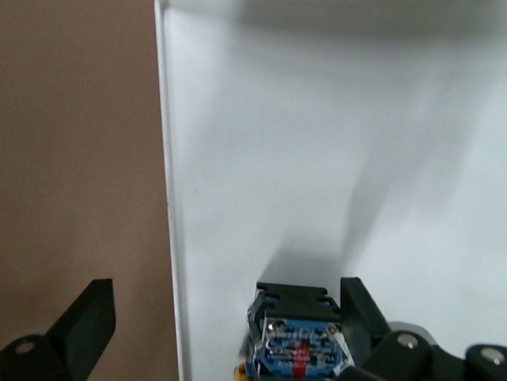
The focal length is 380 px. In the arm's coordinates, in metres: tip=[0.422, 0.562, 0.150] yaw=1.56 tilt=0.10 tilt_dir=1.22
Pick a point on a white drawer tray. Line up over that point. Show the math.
White drawer tray: pixel (379, 104)
Where the gripper would land: (225, 277)
Gap right in the image ≈ 0.068 m
Gap up in the image ≈ 0.076 m
Image right, in the arm's axes = (cos(yaw), sin(yaw)) = (cos(1.56), sin(1.56)) = (0.011, 1.000)
Image up, in the arm's axes = (-sin(yaw), cos(yaw)) = (-1.000, 0.011)
Move = gap right × image right + gap up × image up = 0.068 × (0.011, 1.000) + 0.076 × (-1.000, 0.011) = (-0.075, 0.069) m
Goal = tip + move = (0.422, 0.562) + (-0.075, 0.069) = (0.347, 0.631) m
Distance to move = √((-0.075)² + 0.069²) = 0.102 m
Already lined up (within 0.02 m)? 0.102 ≥ 0.02, so no
